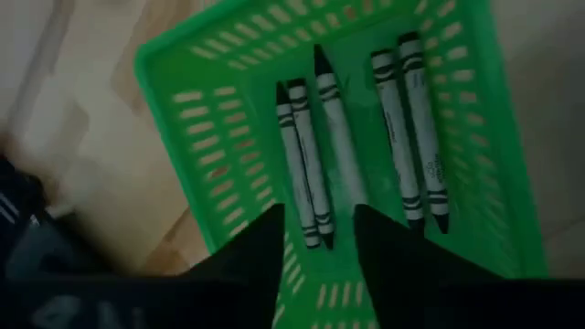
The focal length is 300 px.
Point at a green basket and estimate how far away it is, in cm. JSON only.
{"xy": [212, 67], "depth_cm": 13.2}
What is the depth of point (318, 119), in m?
0.148
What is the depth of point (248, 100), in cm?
15.5
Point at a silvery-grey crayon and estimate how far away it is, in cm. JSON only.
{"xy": [295, 164], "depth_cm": 15.2}
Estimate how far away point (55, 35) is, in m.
0.191
